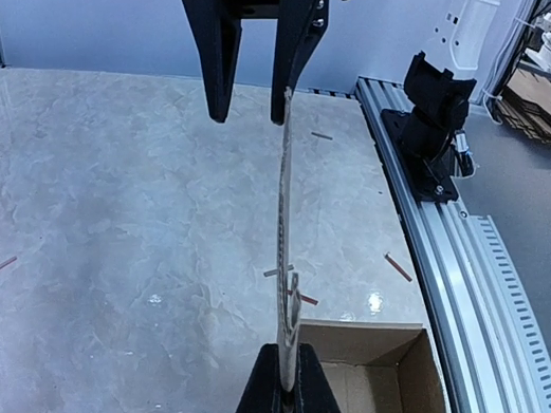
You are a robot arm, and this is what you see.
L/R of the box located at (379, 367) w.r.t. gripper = right
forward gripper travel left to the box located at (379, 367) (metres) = 0.114
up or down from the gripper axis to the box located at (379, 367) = down
